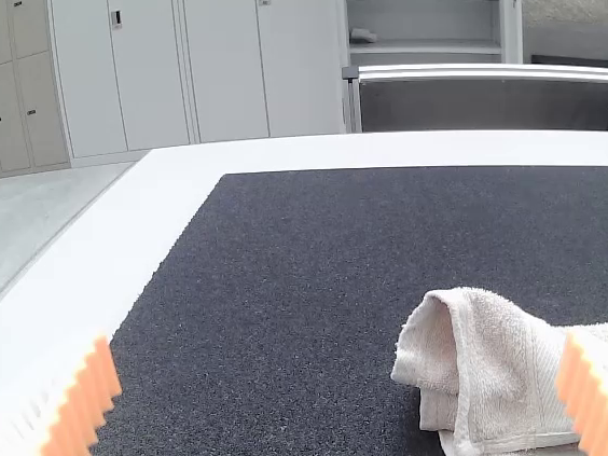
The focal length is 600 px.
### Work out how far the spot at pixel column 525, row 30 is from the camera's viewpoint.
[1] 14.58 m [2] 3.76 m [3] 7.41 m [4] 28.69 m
2

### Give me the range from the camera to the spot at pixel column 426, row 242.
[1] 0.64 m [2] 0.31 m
1

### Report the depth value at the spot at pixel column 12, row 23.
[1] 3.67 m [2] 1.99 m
1

